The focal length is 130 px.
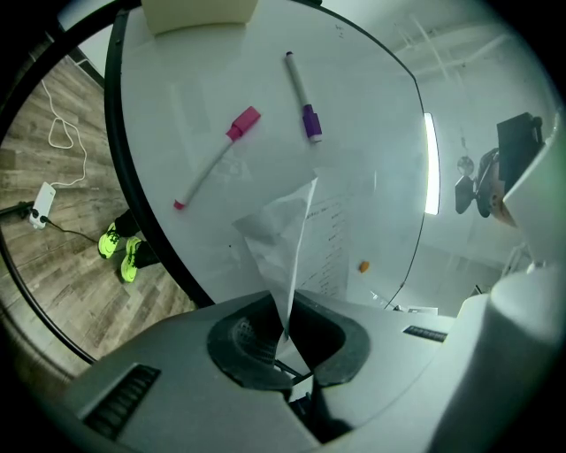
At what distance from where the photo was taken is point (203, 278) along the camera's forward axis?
12.8 cm

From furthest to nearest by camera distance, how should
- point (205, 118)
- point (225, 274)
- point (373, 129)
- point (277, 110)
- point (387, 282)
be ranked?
point (387, 282), point (373, 129), point (225, 274), point (277, 110), point (205, 118)

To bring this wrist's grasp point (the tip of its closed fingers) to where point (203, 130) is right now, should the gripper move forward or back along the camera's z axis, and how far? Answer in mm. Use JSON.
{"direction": "back", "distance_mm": 21}

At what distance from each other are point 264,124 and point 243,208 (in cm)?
8.4

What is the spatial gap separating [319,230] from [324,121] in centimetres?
13.5

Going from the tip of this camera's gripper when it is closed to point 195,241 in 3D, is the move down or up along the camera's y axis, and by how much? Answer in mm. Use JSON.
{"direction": "up", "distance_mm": 40}

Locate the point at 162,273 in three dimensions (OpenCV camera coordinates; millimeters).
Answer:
(-129, 51, 111)

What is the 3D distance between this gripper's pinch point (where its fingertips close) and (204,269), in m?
0.09

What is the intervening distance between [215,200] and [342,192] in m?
0.16

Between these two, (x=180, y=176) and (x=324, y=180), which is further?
(x=324, y=180)

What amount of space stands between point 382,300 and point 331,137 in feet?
2.39

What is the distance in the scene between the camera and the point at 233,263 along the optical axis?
13.8 centimetres

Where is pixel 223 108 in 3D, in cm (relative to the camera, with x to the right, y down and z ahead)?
(-5.1, -10.4, 8.9)

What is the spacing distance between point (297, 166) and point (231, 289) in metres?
0.16

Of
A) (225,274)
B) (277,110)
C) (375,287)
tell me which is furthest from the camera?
(375,287)

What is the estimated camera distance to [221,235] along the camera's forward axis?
0.405 ft

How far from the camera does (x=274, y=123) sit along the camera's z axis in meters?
0.11

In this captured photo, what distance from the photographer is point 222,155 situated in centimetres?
10.3

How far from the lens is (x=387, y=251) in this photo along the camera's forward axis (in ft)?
1.06

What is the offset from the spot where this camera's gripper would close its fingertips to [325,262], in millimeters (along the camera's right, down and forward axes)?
(56, -1, 80)

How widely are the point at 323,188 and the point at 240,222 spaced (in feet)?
0.34

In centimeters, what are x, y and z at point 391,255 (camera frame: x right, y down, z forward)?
(34.7, 9.0, 35.2)

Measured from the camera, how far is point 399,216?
30.0cm

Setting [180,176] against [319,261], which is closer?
[180,176]

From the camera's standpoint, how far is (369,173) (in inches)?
7.50

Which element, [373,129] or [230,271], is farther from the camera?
[373,129]

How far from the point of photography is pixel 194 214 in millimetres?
107
